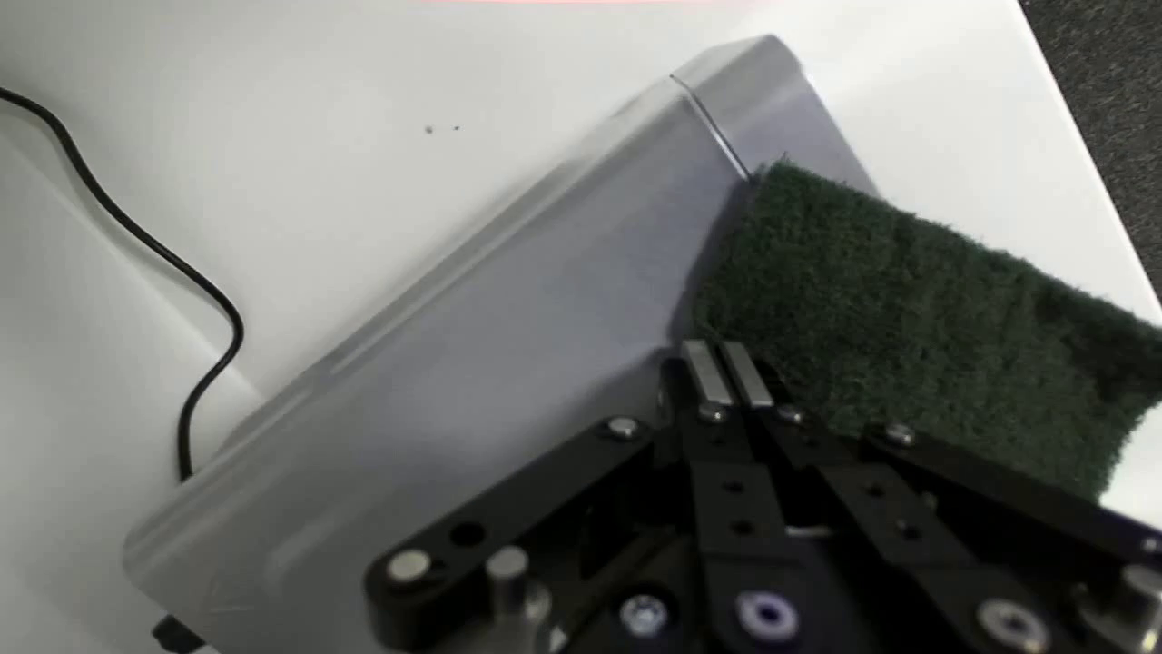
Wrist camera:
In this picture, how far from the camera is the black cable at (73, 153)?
421 millimeters

